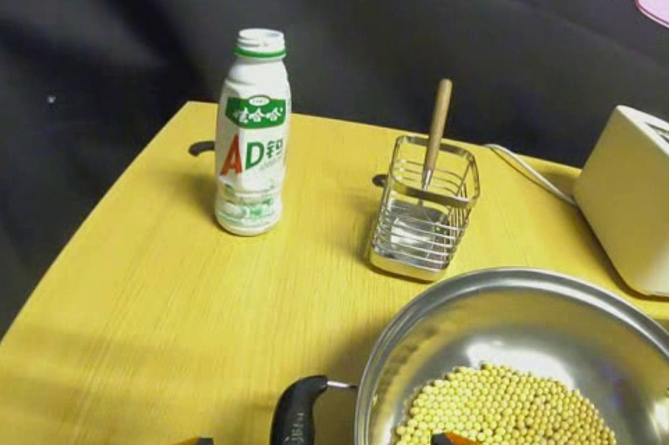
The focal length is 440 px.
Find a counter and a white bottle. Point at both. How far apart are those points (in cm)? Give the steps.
Counter: at (157, 318), depth ~ 31.4 cm
White bottle: at (250, 136), depth ~ 34.3 cm
Offset across the image ~ 17.4 cm
Depth offset = 34.3 - 31.4 = 2.9 cm
Total distance = sqrt(offset across the image**2 + depth offset**2) = sqrt(17.4**2 + 2.9**2) = 17.6 cm
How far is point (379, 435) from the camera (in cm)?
25.3
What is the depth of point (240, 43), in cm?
30.9
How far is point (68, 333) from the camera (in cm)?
28.3
